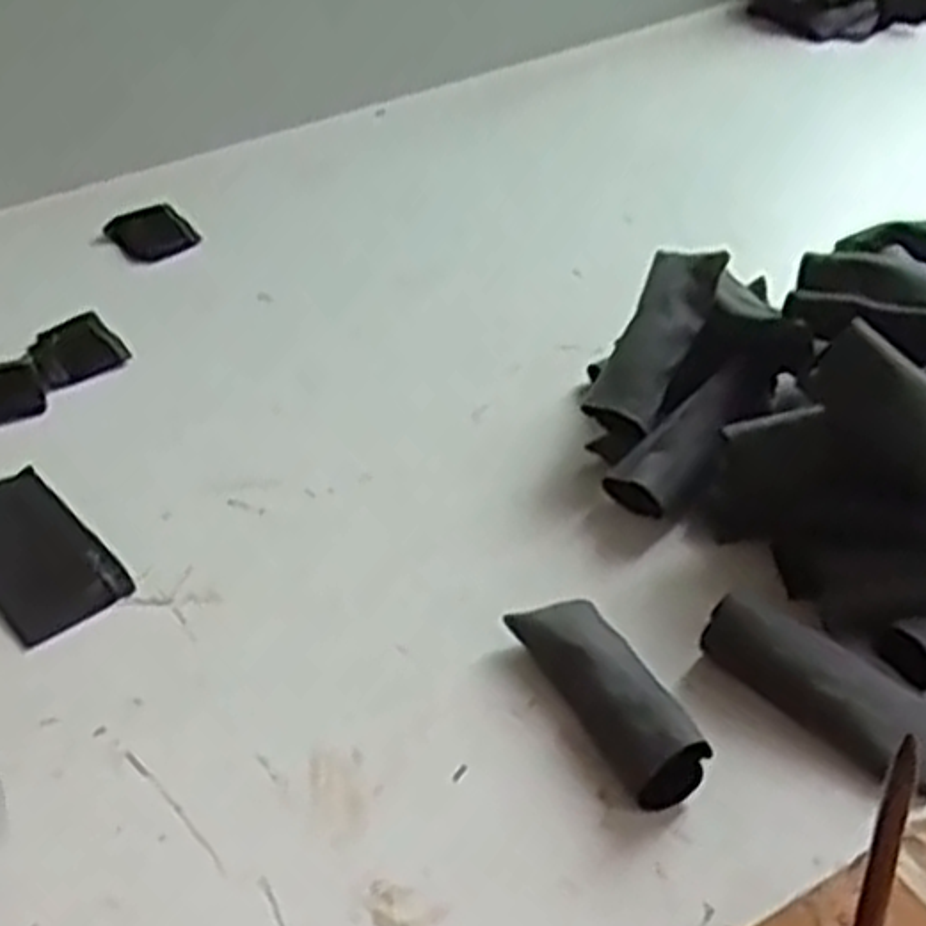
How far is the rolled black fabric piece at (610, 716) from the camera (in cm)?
51.1
